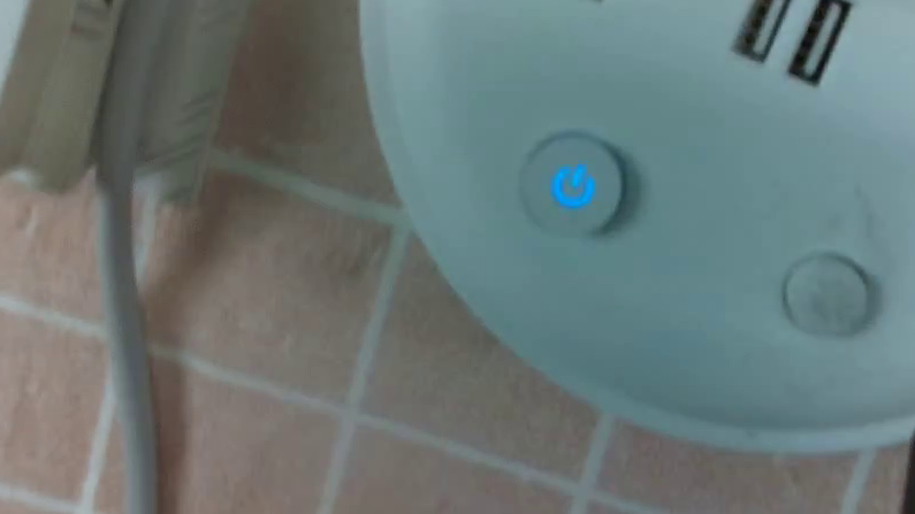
Operator: Edge to edge, how wide is the plain button at pixel 830,293? Use cm.
Robot: 1.5 cm.
Operator: The blue-lit power button at pixel 572,189 to the plain button at pixel 830,293, how far? Use cm.
Robot: 4.4 cm.
